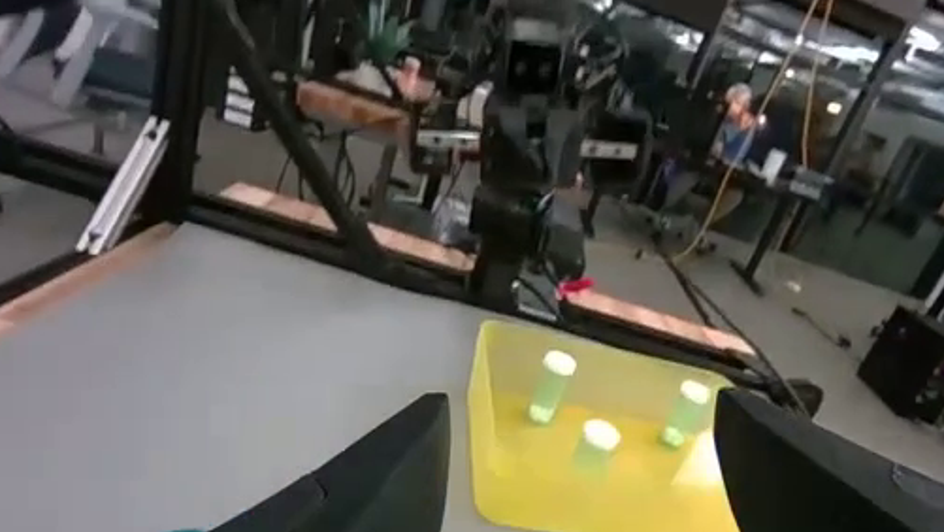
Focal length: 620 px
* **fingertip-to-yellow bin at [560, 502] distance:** 320 millimeters
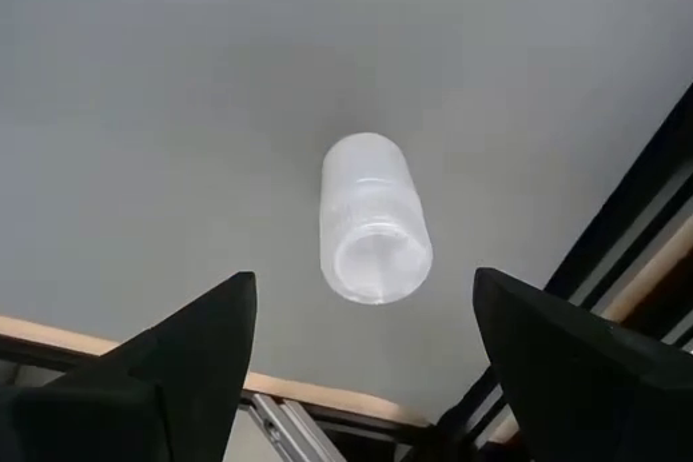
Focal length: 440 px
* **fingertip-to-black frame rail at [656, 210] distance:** 131 millimeters
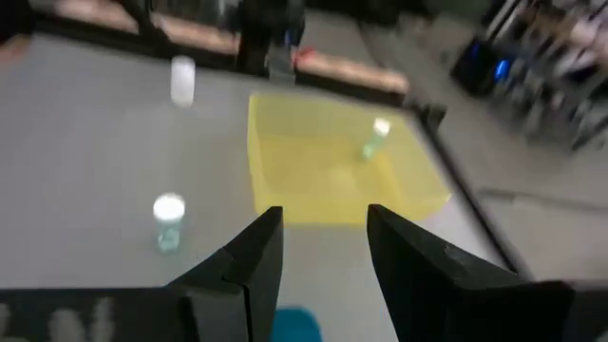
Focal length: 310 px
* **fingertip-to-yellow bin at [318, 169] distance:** 344 millimeters
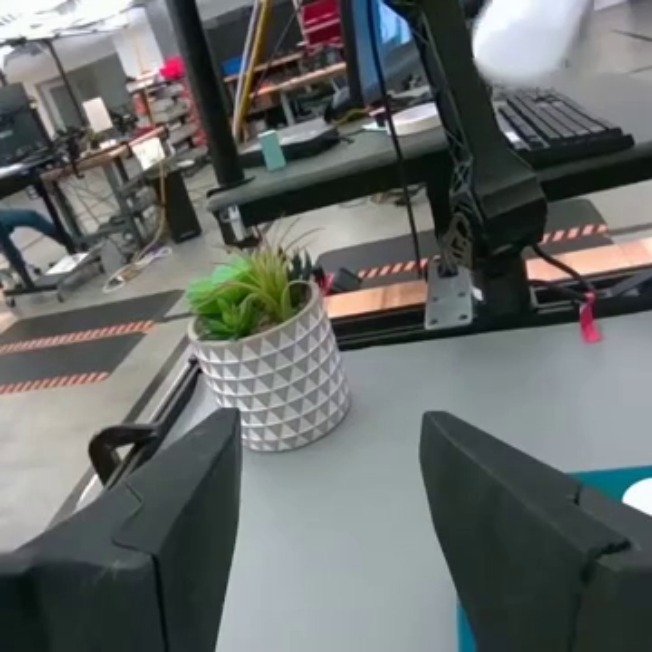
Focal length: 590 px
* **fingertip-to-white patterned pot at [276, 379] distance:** 398 millimeters
